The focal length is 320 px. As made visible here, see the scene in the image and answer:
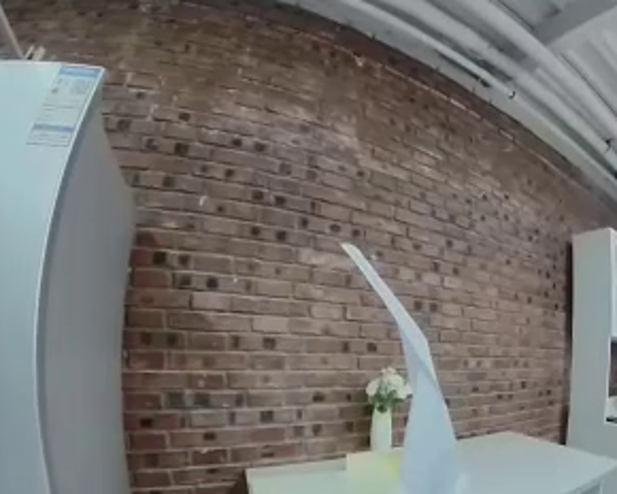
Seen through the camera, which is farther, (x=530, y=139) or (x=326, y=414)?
(x=530, y=139)

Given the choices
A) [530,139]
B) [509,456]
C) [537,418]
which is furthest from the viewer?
[530,139]

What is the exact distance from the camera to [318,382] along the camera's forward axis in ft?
3.412

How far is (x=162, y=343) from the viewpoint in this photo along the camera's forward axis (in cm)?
97.0

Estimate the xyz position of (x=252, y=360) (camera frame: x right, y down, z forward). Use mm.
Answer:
(-190, 341, 1014)

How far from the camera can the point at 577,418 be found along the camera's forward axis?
115.9 cm

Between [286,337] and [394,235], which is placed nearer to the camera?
[286,337]

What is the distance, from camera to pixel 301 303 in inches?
43.33

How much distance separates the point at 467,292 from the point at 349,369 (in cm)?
64.1

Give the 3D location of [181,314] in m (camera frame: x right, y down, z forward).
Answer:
(-0.384, 0.180, 1.007)

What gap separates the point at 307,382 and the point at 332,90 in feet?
3.658

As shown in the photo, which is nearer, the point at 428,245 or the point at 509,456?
the point at 509,456

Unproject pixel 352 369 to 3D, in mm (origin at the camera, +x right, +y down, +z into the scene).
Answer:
(134, 420, 1078)

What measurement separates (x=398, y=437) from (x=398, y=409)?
4.40 inches

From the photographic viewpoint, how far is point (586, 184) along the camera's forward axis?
6.103 ft

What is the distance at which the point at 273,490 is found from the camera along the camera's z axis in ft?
2.442

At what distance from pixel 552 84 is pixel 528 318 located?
4.390 feet

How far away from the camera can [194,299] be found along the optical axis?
102.7 centimetres

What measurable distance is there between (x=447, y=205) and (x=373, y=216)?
0.384 metres

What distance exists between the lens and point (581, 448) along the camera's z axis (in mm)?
1063

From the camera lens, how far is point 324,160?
4.136 feet

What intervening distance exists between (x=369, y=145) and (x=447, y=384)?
103.5cm

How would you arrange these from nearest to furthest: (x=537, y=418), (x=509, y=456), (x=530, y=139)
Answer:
(x=509, y=456)
(x=537, y=418)
(x=530, y=139)
